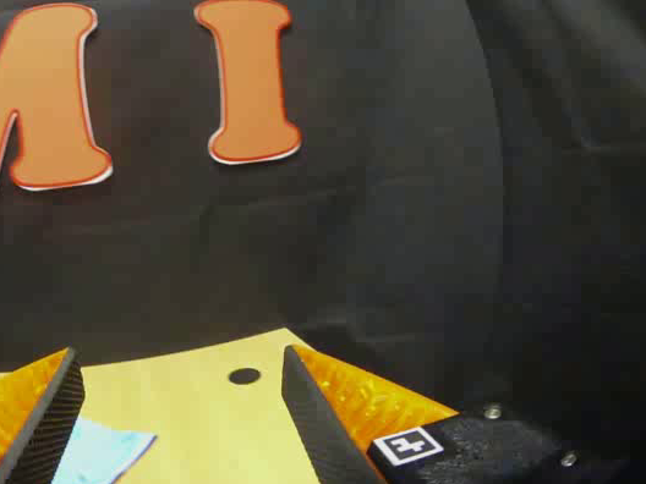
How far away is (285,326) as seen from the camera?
809mm

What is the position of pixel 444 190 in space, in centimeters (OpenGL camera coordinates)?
(24.0, 10.0, -72.8)

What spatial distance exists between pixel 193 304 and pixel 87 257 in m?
0.22

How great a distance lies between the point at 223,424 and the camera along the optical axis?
46.2 cm

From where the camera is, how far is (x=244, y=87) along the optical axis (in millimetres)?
575

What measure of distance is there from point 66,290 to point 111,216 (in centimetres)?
16.3

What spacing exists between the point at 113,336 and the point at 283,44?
25.79 inches

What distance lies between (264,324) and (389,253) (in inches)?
11.56

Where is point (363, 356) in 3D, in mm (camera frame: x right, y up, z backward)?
(107, -282, -837)

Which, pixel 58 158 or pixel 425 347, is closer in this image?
pixel 58 158

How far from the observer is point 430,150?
0.72m

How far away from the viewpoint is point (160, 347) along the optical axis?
2.188ft

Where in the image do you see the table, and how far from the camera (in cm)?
(207, 482), 34.7 cm

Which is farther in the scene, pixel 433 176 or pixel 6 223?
pixel 433 176

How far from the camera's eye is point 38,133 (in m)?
0.42

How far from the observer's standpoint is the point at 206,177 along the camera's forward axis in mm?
594

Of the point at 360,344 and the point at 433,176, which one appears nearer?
the point at 433,176

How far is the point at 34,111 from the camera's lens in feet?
1.33
